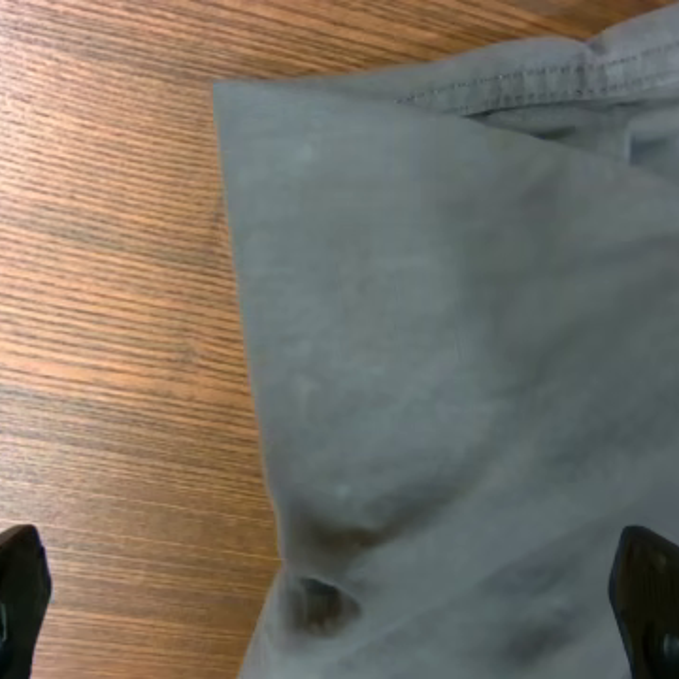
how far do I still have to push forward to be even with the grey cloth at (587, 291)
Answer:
roughly 12.5 cm
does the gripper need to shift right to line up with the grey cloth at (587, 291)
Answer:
yes
